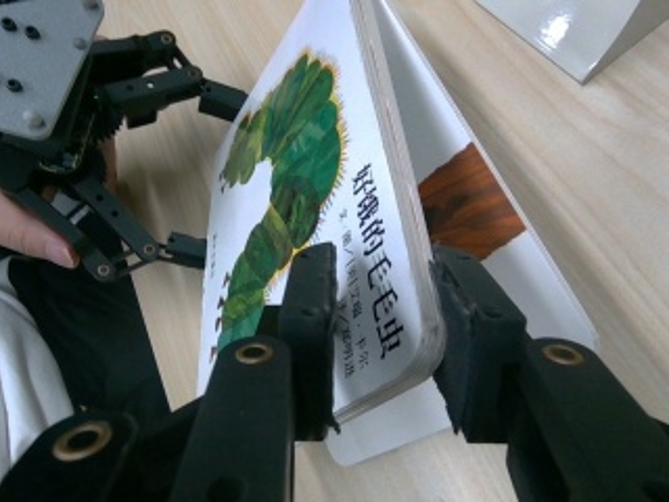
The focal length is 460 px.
At what distance from the camera does pixel column 34, row 300 appear (cm)? Answer: 38.4
What depth does the camera see pixel column 375, row 390 at (cm)? Answer: 8.9
Say the depth of pixel column 205, row 122. (in cm) Answer: 30.0
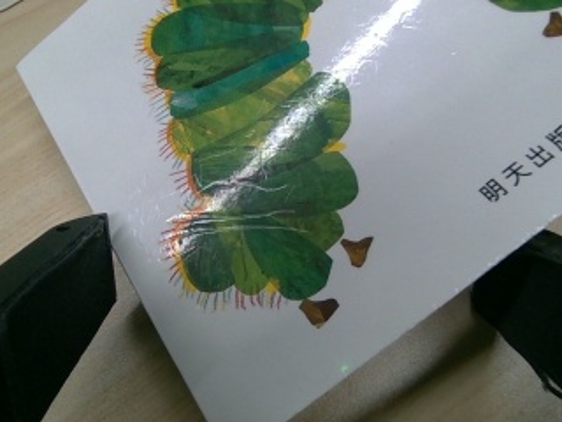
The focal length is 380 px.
At what distance from the camera does pixel column 439, row 285 appear (cm)? Answer: 7.0
What depth does the camera see pixel column 536, row 36 at (cm)? Answer: 8.5
Say the depth of pixel column 315, row 327. (in cm) Answer: 7.4
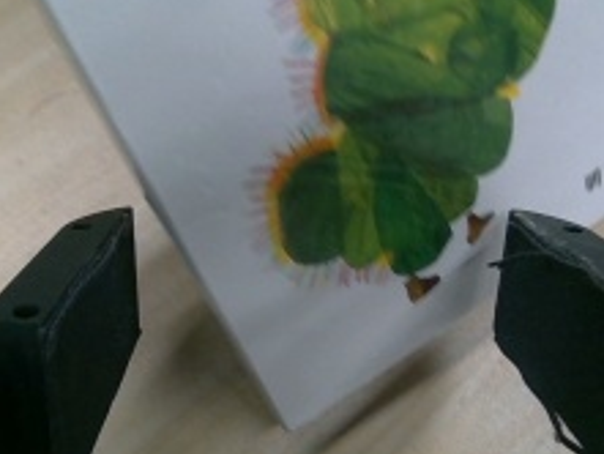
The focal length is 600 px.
At what distance from the camera does pixel column 118, row 47 appear (cm)? Answer: 6.7
What depth does the camera see pixel column 342, row 406 at (cm)? Answer: 11.7
Say the depth of pixel column 250, row 135. (in cm) Answer: 7.5
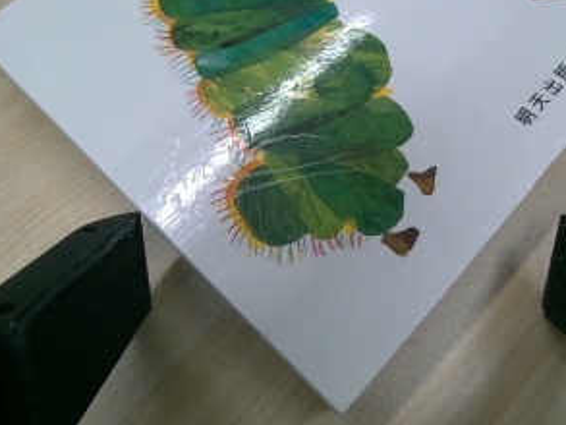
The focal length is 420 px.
At what distance from the camera does pixel column 441, row 120 appear (cm)? Answer: 8.6
What depth does the camera see pixel column 385, row 286 at (cm)? Answer: 7.6
Say the depth of pixel column 28, row 45. (in cm) Answer: 9.9
